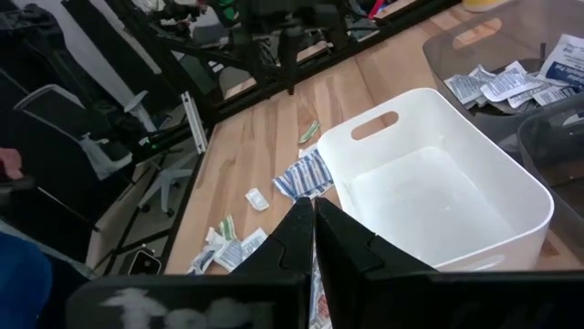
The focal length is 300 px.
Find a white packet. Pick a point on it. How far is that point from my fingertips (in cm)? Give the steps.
Where the fingertips would meet: at (319, 213), depth ~ 10.9 cm
White packet: at (562, 68), depth ~ 29.9 cm
Forward = object depth - fingertip depth = 29.9 - 10.9 = 19.0 cm
Right of the fingertips ~ 26.6 cm
Down from the fingertips ~ -11.4 cm
Distance = sqrt(forward**2 + right**2 + down**2) = sqrt(19.0**2 + 26.6**2 + (-11.4)**2) = 34.6 cm
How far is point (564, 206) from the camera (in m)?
0.238
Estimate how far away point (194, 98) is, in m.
0.717
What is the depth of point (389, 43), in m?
0.611
